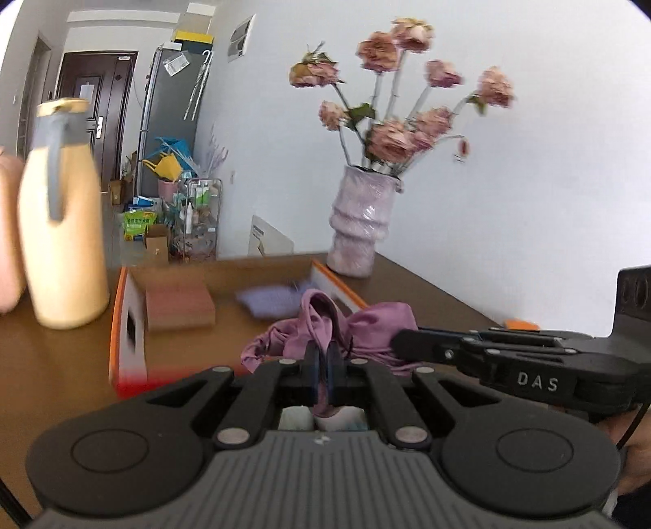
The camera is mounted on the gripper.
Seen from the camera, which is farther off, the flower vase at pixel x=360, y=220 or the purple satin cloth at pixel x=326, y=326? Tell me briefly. My answer is the flower vase.
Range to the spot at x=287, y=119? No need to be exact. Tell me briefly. I'd say 50 inches.
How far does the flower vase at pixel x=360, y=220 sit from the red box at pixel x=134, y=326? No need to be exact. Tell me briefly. 19 inches or so.
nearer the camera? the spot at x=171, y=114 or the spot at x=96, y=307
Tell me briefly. The spot at x=96, y=307 is closer to the camera.
